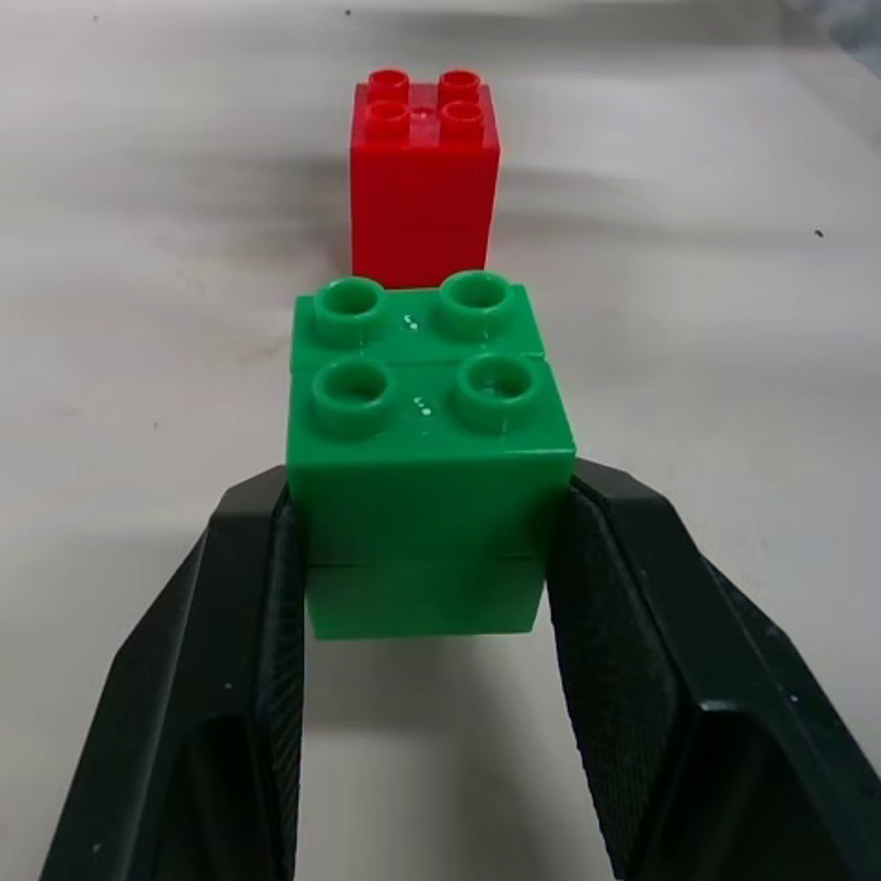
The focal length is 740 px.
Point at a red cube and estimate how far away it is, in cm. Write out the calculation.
Pixel: (423, 171)
Endpoints: (349, 179), (497, 179)
Size in pixels = 497 − 349 = 148 px
True size ≈ 3.2 cm
Depth = focal length × true size ÷ size in pixels = 740 × 3.2 ÷ 148 = 16.0 cm
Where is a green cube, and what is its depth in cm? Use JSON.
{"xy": [427, 446], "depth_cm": 8.1}
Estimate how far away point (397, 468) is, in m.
0.08
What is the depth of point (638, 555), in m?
0.07
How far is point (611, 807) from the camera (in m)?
0.07
